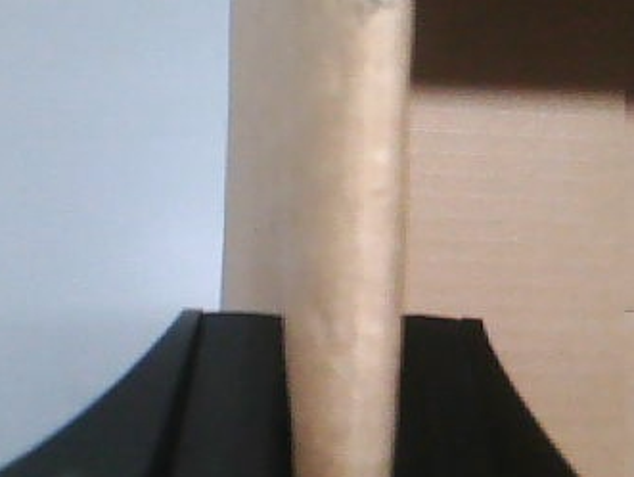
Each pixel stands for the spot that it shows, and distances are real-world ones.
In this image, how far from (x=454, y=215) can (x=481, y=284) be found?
0.03 metres

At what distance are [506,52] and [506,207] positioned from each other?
0.186 ft

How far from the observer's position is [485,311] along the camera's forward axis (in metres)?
0.33

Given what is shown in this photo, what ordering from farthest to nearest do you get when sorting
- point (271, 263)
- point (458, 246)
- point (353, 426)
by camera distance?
point (458, 246) > point (271, 263) > point (353, 426)

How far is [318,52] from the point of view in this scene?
100 millimetres

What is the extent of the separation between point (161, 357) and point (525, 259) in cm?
25.1

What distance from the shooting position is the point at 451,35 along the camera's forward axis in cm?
33.8

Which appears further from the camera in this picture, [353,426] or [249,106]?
[249,106]

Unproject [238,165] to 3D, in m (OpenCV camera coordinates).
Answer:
(-0.015, -0.014, 0.181)

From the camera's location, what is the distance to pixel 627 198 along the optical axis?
345mm

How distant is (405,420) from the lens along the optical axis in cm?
9.1

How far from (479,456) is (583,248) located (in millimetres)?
267

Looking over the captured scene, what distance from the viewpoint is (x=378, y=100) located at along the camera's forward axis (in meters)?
0.09

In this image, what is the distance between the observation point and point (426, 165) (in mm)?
333

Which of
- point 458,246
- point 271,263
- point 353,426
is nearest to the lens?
point 353,426

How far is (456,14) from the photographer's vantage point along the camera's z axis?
33.9cm

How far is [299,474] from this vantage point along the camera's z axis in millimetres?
90

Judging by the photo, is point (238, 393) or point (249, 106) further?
point (249, 106)

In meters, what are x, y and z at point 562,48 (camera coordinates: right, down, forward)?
(0.090, -0.070, 0.344)

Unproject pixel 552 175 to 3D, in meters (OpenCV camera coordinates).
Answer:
(0.085, -0.023, 0.340)

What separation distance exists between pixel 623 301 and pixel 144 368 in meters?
0.27

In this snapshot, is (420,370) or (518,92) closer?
(420,370)
